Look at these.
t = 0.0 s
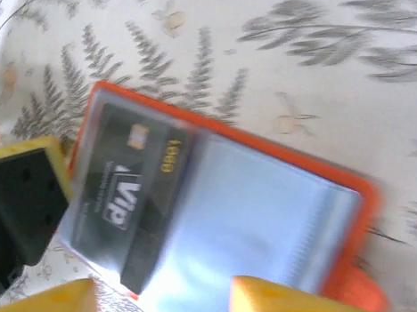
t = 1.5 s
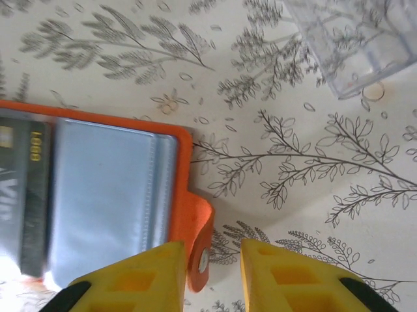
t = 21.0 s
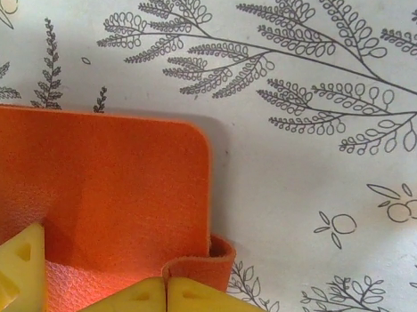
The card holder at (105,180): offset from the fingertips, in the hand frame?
left 0.7 in, up 0.9 in, forward 0.9 in
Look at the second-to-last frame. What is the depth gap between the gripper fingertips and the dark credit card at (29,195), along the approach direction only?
1.7 in
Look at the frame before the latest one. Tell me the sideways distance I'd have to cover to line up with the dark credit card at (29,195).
left 3.8 in
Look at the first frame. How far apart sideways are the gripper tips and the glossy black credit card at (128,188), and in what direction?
left 0.7 in
